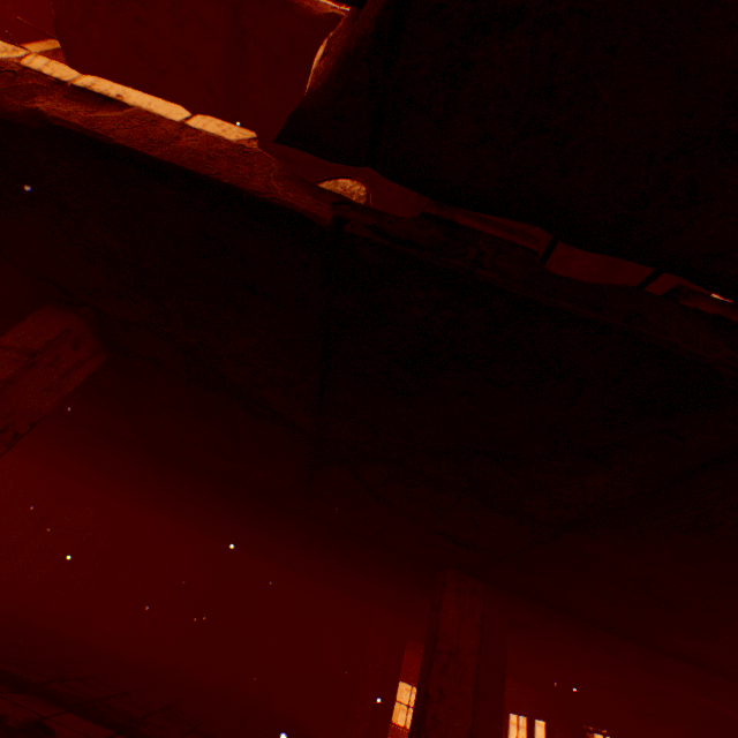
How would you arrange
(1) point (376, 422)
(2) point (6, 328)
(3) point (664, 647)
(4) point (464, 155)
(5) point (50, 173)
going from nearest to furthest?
(4) point (464, 155) < (5) point (50, 173) < (1) point (376, 422) < (2) point (6, 328) < (3) point (664, 647)

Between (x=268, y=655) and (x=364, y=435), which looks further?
(x=268, y=655)

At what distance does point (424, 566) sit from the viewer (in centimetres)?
560

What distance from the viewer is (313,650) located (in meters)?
8.36

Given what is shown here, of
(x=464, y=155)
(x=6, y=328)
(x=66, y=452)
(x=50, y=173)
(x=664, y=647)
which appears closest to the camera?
(x=464, y=155)

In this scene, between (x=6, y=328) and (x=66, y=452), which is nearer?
(x=6, y=328)

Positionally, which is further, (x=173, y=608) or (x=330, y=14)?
(x=173, y=608)

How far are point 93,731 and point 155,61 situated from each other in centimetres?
726

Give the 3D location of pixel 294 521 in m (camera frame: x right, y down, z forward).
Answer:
(-1.21, 2.49, 6.02)

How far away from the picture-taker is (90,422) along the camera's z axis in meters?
5.67

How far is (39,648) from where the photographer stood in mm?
5535

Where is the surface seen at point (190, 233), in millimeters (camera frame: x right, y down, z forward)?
(-868, -661, 1799)

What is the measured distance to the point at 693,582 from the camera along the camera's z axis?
135 inches

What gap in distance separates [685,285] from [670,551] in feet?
10.2

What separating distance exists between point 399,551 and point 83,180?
5.47m

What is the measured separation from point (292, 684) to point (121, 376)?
25.6 feet

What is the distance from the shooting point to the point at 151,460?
6.01 metres

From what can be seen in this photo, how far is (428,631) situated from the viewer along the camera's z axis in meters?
5.00

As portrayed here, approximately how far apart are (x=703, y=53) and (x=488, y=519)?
12.0 feet

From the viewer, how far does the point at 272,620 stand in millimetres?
8547

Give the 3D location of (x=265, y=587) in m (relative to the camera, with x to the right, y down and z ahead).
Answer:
(-2.49, 5.28, 8.91)

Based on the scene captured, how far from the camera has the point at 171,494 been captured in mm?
7289

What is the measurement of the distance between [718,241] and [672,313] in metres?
0.30
